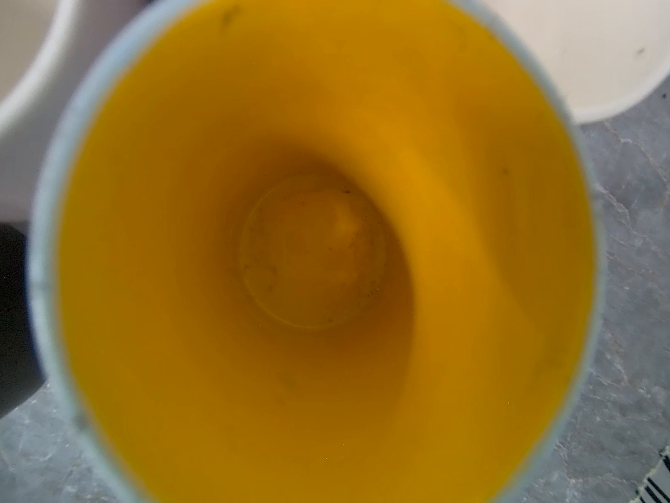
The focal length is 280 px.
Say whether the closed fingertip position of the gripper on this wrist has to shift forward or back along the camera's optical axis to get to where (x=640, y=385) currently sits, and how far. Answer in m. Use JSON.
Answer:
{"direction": "forward", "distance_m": 0.095}

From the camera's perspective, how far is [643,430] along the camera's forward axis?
0.191m

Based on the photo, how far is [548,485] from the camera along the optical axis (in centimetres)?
18.0

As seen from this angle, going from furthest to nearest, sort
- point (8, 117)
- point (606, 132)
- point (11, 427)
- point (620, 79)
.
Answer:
point (606, 132), point (11, 427), point (620, 79), point (8, 117)

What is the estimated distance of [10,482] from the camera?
5.35 inches

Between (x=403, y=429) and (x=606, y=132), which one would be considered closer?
(x=403, y=429)

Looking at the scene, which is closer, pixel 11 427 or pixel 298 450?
pixel 298 450

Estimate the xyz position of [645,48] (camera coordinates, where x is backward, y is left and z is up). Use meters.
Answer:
(-0.066, -0.076, 0.046)

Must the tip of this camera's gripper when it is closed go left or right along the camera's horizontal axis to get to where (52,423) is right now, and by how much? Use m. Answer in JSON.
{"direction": "left", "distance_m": 0.136}

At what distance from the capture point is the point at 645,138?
7.38 inches

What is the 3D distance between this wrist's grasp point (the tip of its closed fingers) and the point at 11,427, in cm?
16.0

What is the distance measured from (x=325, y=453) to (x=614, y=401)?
0.768ft

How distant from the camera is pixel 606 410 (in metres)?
0.186

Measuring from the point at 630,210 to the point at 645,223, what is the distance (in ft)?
0.048

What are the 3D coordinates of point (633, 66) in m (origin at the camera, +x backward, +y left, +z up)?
(-0.066, -0.073, 0.042)

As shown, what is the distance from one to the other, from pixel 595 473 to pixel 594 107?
0.238 metres

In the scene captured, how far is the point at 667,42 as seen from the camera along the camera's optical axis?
0.064 meters

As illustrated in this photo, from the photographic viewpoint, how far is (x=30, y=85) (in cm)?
4.6

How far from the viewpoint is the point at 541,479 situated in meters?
0.179

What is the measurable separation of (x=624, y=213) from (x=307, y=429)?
241 millimetres

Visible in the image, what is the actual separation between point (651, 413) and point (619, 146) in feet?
0.574

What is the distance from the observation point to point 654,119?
18.8 cm

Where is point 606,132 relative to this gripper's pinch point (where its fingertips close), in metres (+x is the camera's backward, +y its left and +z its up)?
(-0.088, -0.180, 0.124)

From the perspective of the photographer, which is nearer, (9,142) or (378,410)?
(9,142)

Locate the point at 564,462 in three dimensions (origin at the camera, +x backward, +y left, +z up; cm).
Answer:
(-18.1, -15.1, -12.9)

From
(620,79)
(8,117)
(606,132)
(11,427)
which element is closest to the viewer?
(8,117)
